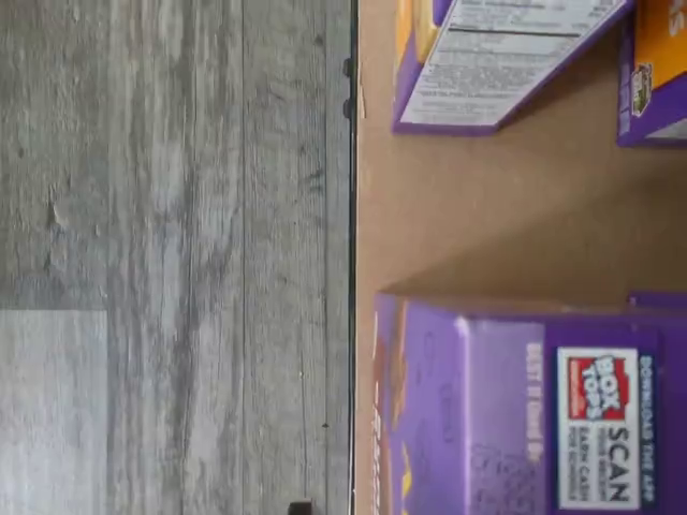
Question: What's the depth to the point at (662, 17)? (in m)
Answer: 0.26 m.

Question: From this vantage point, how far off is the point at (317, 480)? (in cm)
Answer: 37 cm.

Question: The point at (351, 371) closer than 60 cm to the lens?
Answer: Yes.

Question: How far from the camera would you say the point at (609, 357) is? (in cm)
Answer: 10 cm.

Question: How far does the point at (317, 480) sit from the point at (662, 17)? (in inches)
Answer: 11 in.

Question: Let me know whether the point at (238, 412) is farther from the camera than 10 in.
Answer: Yes.

